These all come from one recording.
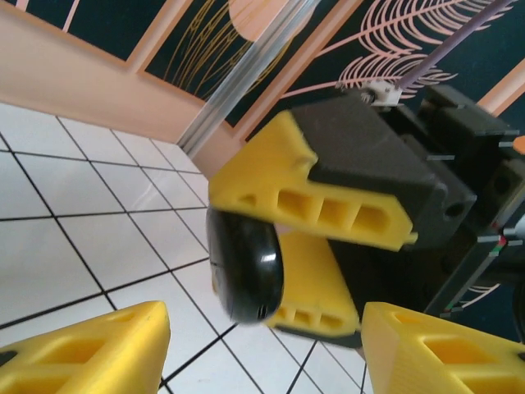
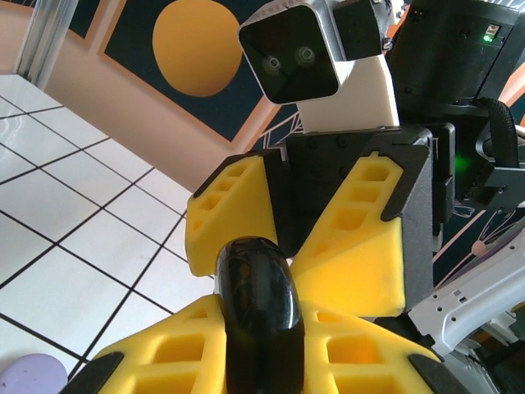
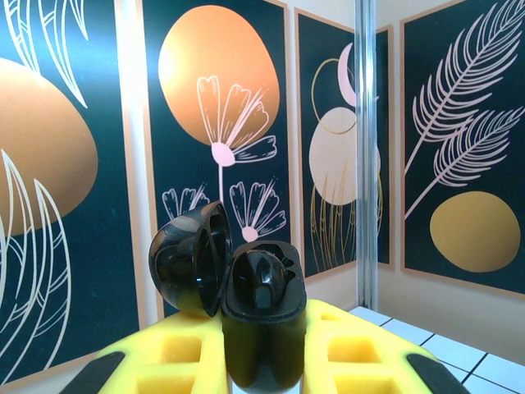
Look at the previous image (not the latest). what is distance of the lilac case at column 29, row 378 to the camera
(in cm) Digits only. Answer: 24.4
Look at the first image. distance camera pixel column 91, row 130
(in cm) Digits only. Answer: 52.4
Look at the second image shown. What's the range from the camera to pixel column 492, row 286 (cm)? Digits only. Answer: 38.5
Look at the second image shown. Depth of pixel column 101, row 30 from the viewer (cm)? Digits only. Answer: 62.5
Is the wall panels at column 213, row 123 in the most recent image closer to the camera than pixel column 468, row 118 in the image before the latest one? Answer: no
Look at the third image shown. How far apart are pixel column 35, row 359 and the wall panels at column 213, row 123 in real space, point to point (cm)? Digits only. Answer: 45.6
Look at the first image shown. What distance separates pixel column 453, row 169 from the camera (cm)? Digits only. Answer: 11.1
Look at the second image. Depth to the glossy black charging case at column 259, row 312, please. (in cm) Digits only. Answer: 7.3
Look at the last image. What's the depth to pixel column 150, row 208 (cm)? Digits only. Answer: 53.6
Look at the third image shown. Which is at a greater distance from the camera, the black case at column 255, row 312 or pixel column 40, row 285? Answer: pixel column 40, row 285
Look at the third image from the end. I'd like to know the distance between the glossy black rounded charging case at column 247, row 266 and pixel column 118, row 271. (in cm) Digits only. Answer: 28.7
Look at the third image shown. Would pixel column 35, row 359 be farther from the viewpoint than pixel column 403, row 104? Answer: no
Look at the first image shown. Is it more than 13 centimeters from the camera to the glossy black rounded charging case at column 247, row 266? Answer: no
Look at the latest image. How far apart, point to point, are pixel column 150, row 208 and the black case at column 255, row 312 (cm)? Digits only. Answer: 50.0
